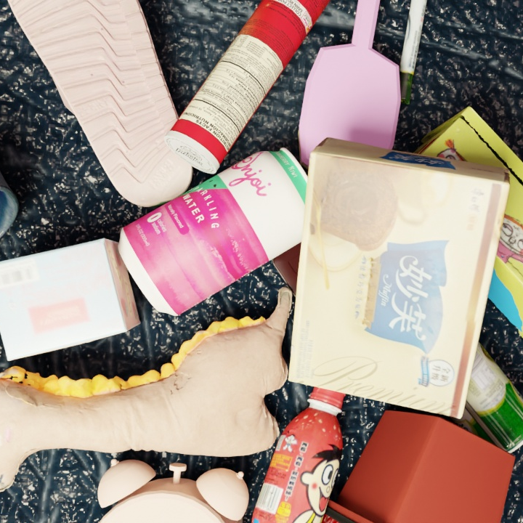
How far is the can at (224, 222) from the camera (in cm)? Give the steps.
Endpoints: (132, 279), (306, 178)
Real span ≈ 17.7 cm
Span in the image = √((306 − 132)² + (279 − 178)²) = 201 px
Focal length ≈ 670 px
Distance from the camera = focal length × real span ÷ span in the image = 670 × 17.7 ÷ 201 = 59.0 cm
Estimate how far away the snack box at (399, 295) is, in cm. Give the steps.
Endpoints: (413, 153), (365, 398)
Real span ≈ 20.6 cm
Span in the image = √((413 − 365)² + (398 − 153)²) = 250 px
Distance from the camera = focal length × real span ÷ span in the image = 670 × 20.6 ÷ 250 = 55.2 cm
